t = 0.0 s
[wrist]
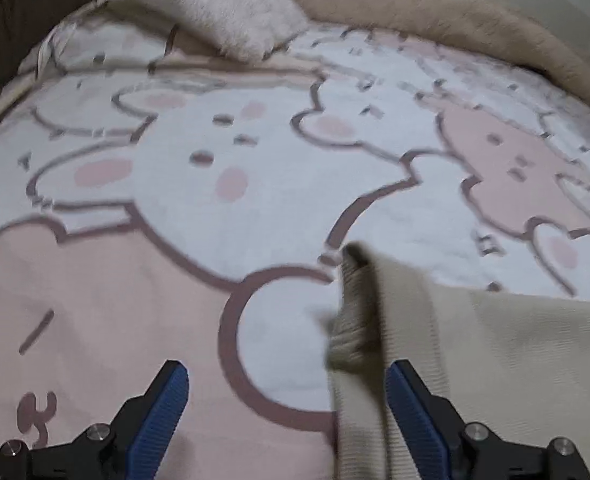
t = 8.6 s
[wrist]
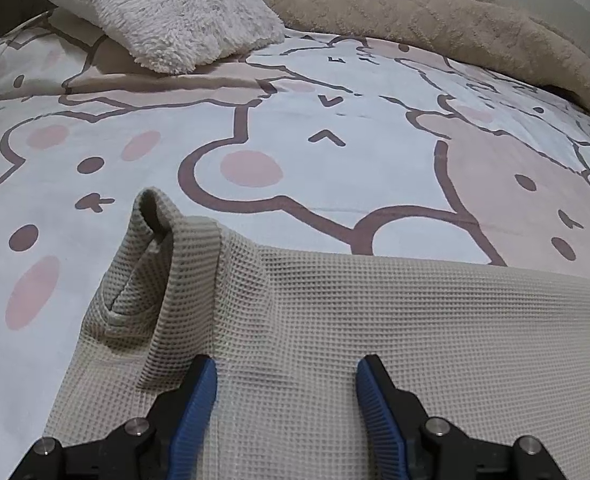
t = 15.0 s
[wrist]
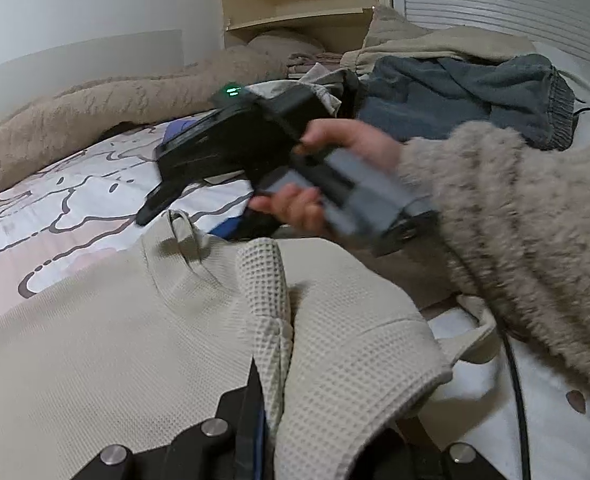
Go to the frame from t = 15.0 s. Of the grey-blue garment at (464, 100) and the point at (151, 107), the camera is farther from the point at (151, 107).
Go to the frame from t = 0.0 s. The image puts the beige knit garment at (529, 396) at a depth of 15.8 cm.
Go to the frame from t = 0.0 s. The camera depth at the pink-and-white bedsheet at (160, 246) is 21.6 cm.
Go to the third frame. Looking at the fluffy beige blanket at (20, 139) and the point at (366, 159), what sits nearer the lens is the point at (366, 159).
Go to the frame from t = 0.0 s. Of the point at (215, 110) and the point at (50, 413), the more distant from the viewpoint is the point at (215, 110).
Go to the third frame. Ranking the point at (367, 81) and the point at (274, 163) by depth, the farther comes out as the point at (367, 81).
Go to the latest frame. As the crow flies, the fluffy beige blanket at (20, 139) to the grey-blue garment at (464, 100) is 106.3 cm.
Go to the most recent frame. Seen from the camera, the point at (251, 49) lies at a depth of 124.6 cm.
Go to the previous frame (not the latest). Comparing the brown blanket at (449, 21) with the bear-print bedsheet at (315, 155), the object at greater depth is the brown blanket.
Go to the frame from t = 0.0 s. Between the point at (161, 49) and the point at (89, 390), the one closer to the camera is the point at (89, 390).
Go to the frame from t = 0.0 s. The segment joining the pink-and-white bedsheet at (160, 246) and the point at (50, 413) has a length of 13.4 cm.
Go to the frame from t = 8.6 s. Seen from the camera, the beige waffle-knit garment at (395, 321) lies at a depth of 12.5 cm.
